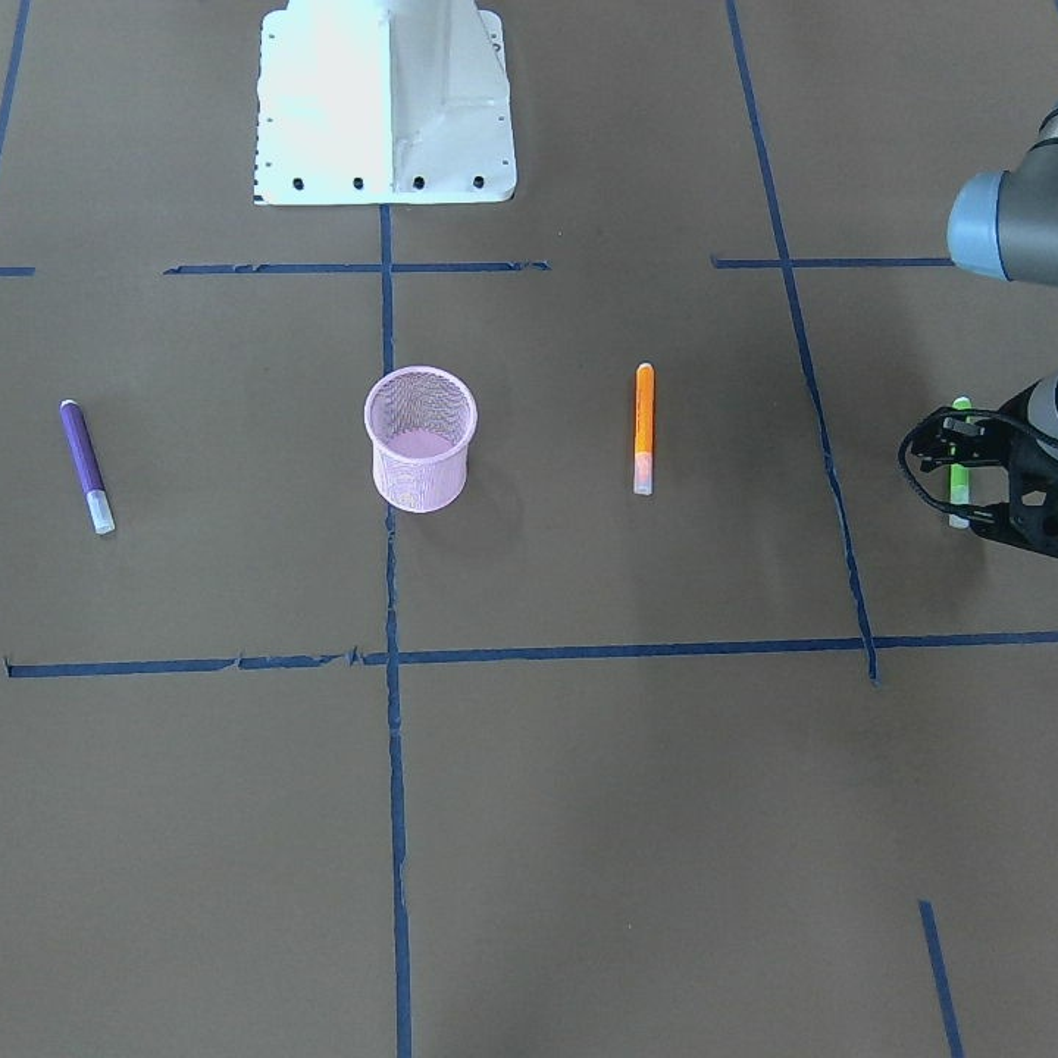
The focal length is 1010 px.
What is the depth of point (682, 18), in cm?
115.5
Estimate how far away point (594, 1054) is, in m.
0.72
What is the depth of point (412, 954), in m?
0.75
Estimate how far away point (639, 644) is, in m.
0.85
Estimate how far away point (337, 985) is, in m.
0.74
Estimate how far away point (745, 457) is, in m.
0.93
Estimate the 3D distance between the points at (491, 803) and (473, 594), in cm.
17.4
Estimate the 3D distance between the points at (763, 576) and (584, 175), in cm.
46.9
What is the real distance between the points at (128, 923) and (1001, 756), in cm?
69.4
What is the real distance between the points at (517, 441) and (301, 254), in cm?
29.6
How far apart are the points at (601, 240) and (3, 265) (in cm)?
58.5
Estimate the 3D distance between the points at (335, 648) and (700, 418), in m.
0.40
